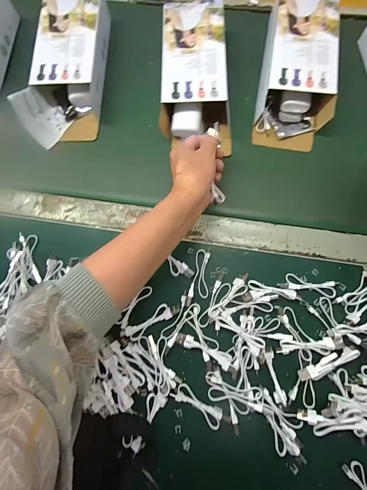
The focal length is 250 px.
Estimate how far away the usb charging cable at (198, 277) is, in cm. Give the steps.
Opposite edges: (202, 249), (200, 298)
True span ~ 6.7 cm
Apparent span = sqrt((202 - 200)**2 + (298 - 249)**2) = 49 px
Depth = focal length * true span / apparent span = 250 * 6.7 / 49 = 34.2 cm
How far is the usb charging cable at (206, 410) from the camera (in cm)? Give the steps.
Opposite edges: (176, 388), (220, 422)
True span ~ 6.9 cm
Apparent span = sqrt((220 - 176)**2 + (422 - 388)**2) = 56 px
Depth = focal length * true span / apparent span = 250 * 6.9 / 56 = 30.8 cm
